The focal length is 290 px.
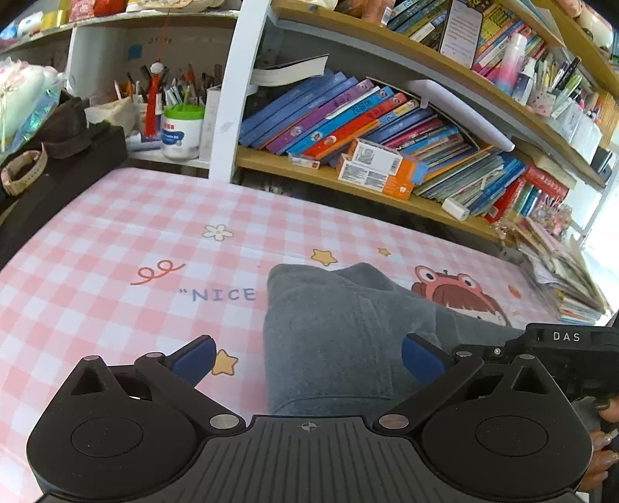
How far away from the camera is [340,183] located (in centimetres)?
49.1

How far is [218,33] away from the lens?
1.650 ft

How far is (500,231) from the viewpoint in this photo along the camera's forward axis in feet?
1.834

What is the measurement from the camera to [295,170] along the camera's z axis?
482mm

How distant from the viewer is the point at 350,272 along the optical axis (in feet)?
0.960

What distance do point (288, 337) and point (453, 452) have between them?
0.479 ft

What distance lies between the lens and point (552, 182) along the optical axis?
1.800ft

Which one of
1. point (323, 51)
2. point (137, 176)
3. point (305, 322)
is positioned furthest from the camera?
point (323, 51)

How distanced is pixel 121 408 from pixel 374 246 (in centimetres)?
40.6

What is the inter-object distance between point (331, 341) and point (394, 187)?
40.8 centimetres

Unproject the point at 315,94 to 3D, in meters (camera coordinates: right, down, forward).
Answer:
(0.009, -0.311, 0.454)

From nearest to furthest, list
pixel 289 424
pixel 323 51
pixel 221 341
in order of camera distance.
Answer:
1. pixel 289 424
2. pixel 221 341
3. pixel 323 51

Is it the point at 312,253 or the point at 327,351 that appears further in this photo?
the point at 312,253

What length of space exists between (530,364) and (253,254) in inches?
11.87

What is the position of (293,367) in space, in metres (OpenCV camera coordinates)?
(-0.010, 0.059, 0.165)

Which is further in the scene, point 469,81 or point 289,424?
point 469,81

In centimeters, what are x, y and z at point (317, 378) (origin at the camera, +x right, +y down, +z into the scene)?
(0.4, 6.2, 15.5)

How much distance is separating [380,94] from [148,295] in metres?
0.487

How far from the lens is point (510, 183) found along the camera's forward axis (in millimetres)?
550

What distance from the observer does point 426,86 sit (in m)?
0.367

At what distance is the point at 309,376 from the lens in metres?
0.157

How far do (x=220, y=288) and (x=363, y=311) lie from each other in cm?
14.9

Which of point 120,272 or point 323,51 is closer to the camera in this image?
point 120,272
